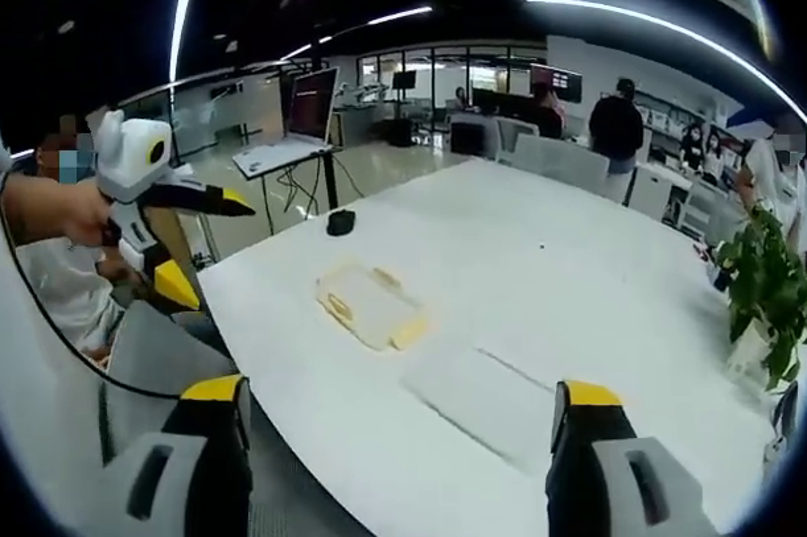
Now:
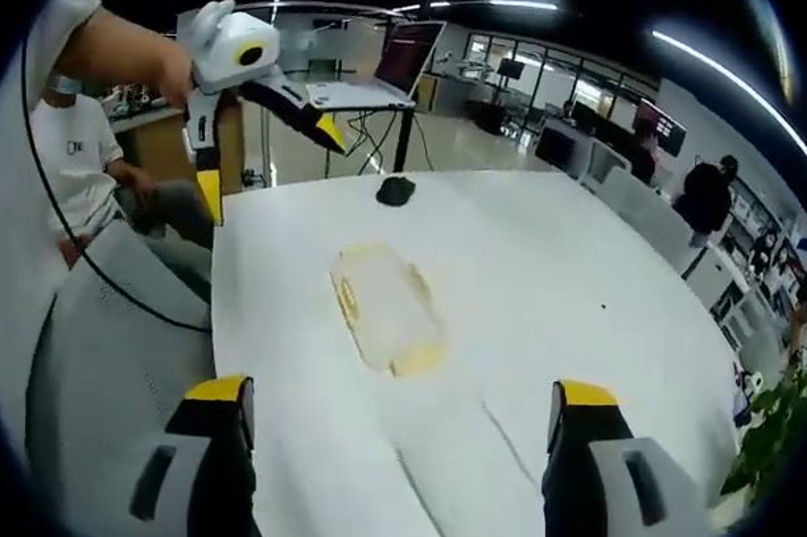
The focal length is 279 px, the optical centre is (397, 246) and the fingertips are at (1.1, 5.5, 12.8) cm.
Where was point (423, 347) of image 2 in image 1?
[411, 324]
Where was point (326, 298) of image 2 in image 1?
[318, 317]
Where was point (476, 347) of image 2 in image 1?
[452, 310]
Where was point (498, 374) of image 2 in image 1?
[478, 322]
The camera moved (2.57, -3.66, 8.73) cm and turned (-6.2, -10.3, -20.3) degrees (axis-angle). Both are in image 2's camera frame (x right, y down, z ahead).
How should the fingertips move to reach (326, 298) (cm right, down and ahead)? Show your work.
Same point in image 1: (318, 317)
Lens distortion: small
Without the rotation = (318, 317) rotated by (6.2, 10.3, 20.3) degrees = (357, 263)
Disparity in y = 263 - 298 = -35 px
Pixels from centre = 263 - 246 = 17 px
Depth = (focal length * move down - pixels from centre * move ahead) / disparity = (279 * (-3.66) - 17 * 8.73) / (-35) = (-1021.14 - 148.41) / (-35) = -1169.55 / (-35) = 33.4 cm
Right of the camera: about -8.8 cm
Down from the camera: about 6.5 cm
Offset = (right, down, depth) - fingertips = (-8.8, 6.5, 33.4) - (1.1, 5.5, 12.8) = (-9.9, 1.0, 20.6) cm
Is that point where the fingertips would close? no
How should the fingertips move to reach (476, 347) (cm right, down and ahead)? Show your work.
Same point in image 1: (452, 310)
Lens distortion: too large to triangulate
Estimated depth: about 31.7 cm
Right of the camera: about 9.6 cm
Down from the camera: about 12.4 cm
Offset = (right, down, depth) - fingertips = (9.6, 12.4, 31.7) - (1.1, 5.5, 12.8) = (8.5, 6.9, 18.9) cm
Is that point where the fingertips would close? no
